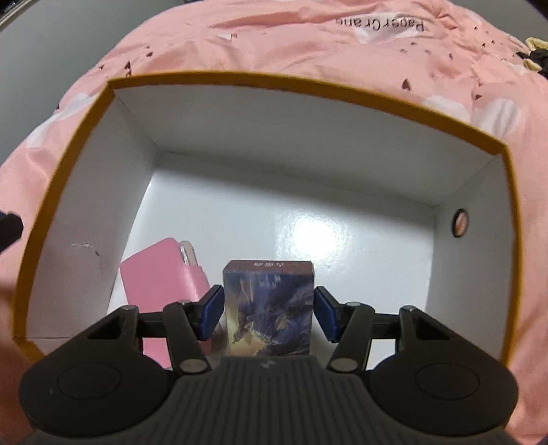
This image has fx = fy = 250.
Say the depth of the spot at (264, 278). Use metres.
0.121 metres.
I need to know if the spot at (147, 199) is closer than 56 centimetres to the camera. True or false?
True.
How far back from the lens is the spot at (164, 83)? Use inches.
5.9 inches.
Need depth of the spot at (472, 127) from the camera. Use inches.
4.4 inches.
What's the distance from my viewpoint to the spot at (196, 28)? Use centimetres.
33.8 centimetres.
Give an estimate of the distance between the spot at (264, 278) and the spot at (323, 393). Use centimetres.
7.7 centimetres.
